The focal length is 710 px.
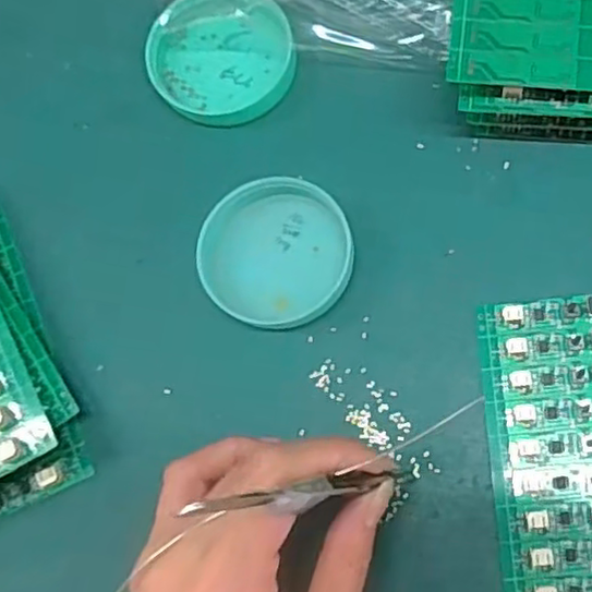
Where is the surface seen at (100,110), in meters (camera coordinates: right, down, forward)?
(-0.087, -0.086, 0.368)

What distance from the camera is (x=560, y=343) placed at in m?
0.281

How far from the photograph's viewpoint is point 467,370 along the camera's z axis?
291 millimetres

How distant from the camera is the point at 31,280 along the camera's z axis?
1.159 feet

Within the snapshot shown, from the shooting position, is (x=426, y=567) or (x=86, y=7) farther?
(x=86, y=7)

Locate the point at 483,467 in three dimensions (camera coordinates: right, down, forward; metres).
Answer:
(0.076, 0.070, 0.277)

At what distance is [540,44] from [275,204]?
0.434 feet

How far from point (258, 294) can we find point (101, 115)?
12.2 centimetres

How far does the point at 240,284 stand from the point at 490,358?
112 millimetres

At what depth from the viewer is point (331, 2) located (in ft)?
1.151

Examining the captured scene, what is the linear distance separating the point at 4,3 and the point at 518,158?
270mm

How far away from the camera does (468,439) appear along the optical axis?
28.2 cm

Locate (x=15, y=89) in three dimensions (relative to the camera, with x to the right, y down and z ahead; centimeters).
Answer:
(-12.8, -9.8, 38.5)

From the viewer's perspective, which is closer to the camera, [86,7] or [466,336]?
[466,336]

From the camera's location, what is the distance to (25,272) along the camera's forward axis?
1.163 ft

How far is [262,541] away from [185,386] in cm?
10.9

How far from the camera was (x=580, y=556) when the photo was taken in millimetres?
256

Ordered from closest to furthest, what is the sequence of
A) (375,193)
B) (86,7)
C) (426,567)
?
(426,567), (375,193), (86,7)

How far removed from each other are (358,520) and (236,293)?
116mm

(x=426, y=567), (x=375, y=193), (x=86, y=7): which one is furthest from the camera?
(x=86, y=7)

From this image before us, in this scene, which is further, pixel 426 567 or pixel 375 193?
pixel 375 193

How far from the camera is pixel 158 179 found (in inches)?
13.74

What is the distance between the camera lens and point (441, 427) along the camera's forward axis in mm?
286
